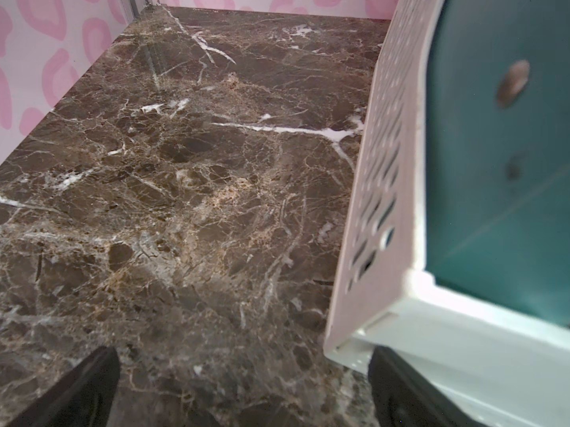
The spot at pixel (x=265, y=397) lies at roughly 0.125 meters from the camera.
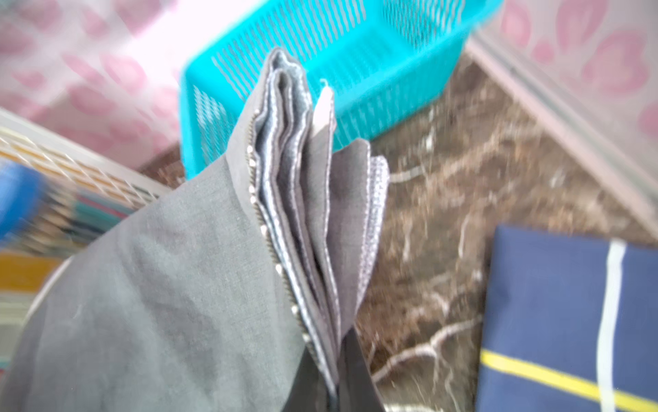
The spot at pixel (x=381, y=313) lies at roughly 0.242 meters from the camera.
